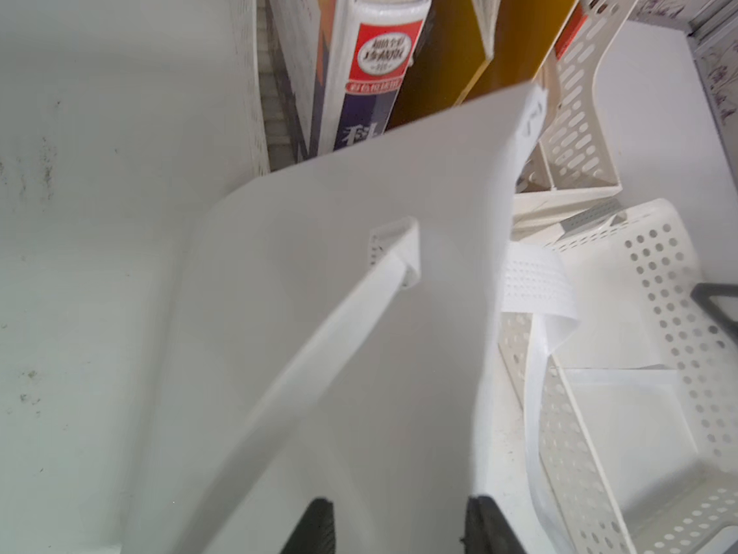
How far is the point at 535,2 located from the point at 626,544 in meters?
0.340

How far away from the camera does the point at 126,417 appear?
1.082 feet

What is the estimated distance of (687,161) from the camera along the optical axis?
56.4 cm

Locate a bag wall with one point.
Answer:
[405, 406]

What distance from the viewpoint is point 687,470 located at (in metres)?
0.439

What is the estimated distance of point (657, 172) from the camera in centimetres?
54.3

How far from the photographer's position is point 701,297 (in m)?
0.376

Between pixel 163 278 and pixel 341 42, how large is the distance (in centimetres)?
25.1

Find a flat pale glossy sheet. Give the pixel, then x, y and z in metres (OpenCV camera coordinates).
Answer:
[618, 427], at (0.256, 0.144, 0.431)

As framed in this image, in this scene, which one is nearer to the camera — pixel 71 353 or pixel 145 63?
pixel 71 353

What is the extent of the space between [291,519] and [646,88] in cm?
66.1

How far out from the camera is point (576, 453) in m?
0.318

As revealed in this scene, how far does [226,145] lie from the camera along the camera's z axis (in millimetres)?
399

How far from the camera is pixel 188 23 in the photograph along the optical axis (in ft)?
1.375

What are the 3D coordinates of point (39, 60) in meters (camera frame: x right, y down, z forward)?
(-0.266, -0.165, 0.376)

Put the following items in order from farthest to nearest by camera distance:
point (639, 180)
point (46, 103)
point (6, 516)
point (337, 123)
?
point (639, 180)
point (46, 103)
point (6, 516)
point (337, 123)

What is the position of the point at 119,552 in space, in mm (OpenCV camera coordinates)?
(-165, 172, 309)

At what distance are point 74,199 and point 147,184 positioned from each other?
0.051m

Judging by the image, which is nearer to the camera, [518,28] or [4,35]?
[518,28]
